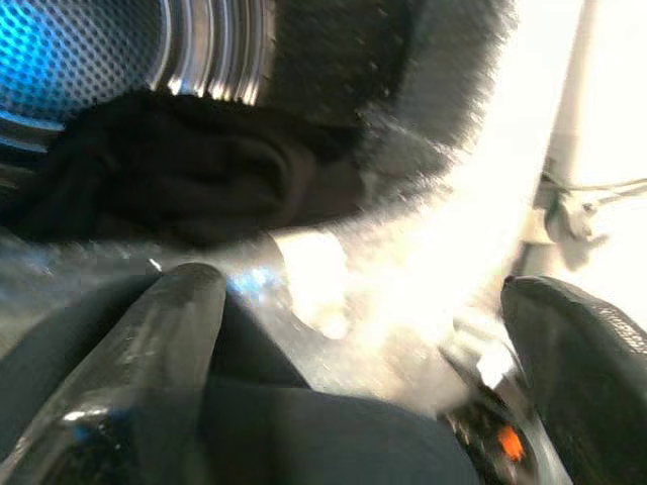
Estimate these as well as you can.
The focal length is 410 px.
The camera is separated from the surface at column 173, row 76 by 24.3 in.
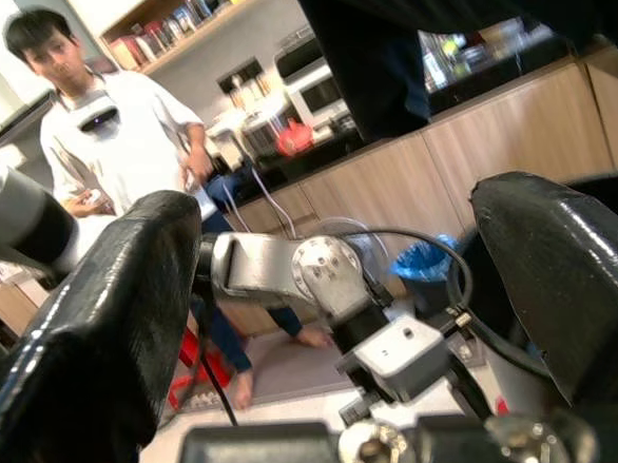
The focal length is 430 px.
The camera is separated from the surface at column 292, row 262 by 13.2 in.
